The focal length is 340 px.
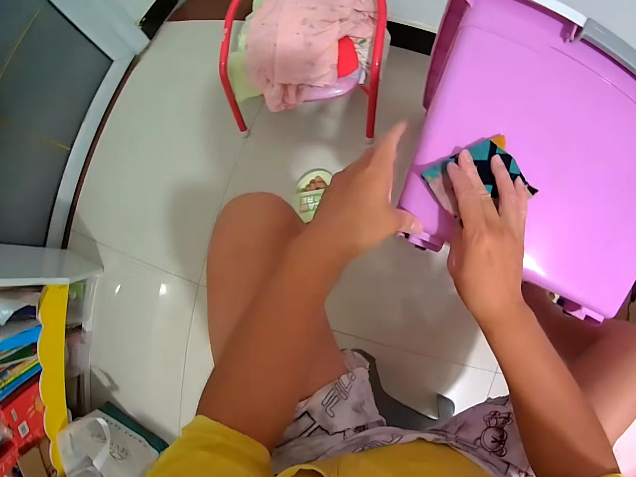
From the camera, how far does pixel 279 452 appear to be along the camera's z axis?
1.024ft

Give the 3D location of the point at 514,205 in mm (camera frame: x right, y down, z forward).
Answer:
(178, -34, 273)

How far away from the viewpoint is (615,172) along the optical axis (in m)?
0.258

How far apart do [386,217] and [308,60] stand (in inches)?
18.67

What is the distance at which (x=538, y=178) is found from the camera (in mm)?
284

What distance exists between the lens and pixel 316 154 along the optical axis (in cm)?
83.1

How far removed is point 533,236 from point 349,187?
19.3cm

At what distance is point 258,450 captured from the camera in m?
0.241

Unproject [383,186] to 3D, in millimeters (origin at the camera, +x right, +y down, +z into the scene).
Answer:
(55, -45, 285)

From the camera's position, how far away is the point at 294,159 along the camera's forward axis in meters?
0.832

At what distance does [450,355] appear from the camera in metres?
0.820

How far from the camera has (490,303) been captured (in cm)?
25.9

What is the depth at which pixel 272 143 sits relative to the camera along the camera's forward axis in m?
0.856

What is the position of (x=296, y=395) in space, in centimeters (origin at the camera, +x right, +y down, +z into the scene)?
(-2.6, 14.1, 28.7)

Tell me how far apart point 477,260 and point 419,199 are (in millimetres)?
97

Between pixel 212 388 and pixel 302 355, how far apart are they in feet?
0.295
